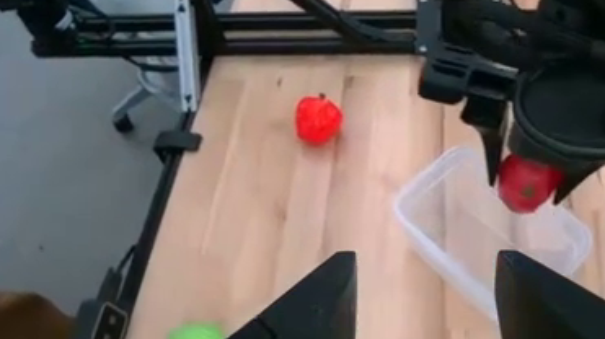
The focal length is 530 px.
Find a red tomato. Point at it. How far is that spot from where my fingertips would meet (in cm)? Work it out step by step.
Where the fingertips would meet: at (433, 269), depth ≈ 10.9 cm
Red tomato: at (527, 178), depth ≈ 38.9 cm
Ahead = object depth - fingertip depth = 38.9 - 10.9 = 28.0 cm
Right of the fingertips ≈ 9.6 cm
Down from the fingertips ≈ -2.0 cm
Straight-line distance = sqrt(ahead^2 + right^2 + down^2) = sqrt(28.0^2 + 9.6^2 + (-2.0)^2) = 29.7 cm
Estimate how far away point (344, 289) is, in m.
0.084
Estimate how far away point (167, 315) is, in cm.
55.5
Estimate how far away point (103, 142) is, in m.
1.818
